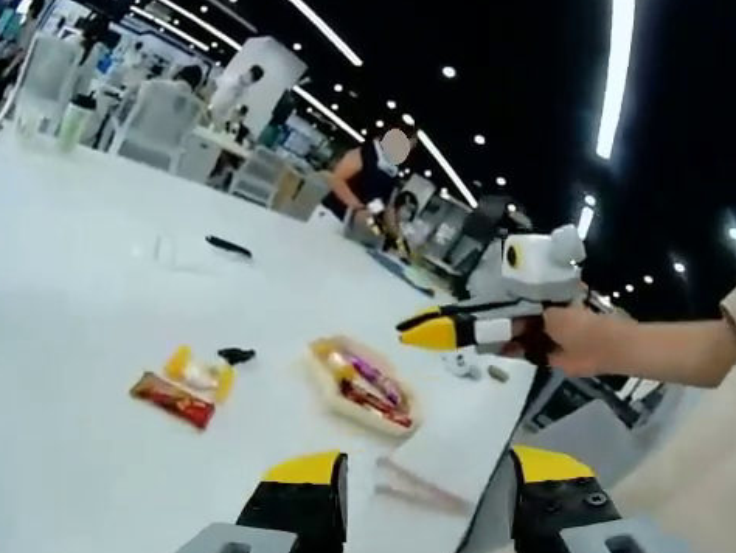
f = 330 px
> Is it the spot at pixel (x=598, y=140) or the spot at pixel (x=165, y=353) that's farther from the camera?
spot at pixel (x=598, y=140)
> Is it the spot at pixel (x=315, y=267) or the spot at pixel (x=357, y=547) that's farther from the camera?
spot at pixel (x=315, y=267)
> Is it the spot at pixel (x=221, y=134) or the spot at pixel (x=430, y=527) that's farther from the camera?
spot at pixel (x=221, y=134)
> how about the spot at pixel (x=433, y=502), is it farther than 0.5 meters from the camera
Nope
